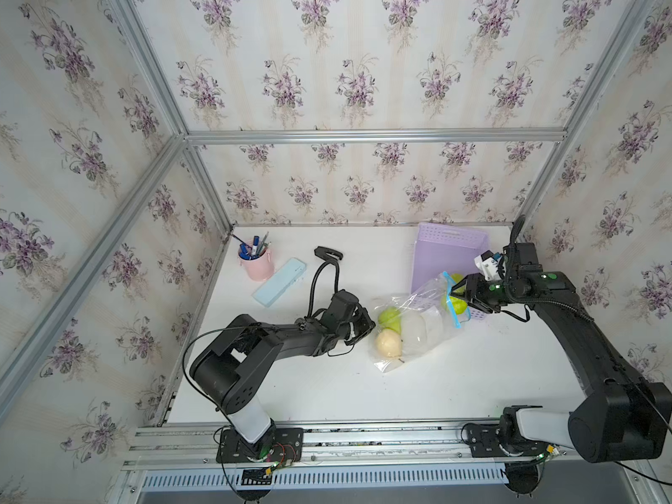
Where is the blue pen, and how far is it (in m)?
(256, 239), 1.017 m
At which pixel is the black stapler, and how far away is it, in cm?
(322, 253), 111.7 cm
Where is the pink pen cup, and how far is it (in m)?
(262, 268), 1.028 m
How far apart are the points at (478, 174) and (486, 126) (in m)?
0.18
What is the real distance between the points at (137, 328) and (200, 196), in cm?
49.6
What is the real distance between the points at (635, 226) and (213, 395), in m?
1.00
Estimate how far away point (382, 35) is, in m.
0.79
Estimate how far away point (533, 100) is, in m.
0.91
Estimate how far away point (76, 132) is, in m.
0.62
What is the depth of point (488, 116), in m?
0.96
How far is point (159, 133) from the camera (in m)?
0.86
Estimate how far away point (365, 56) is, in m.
0.83
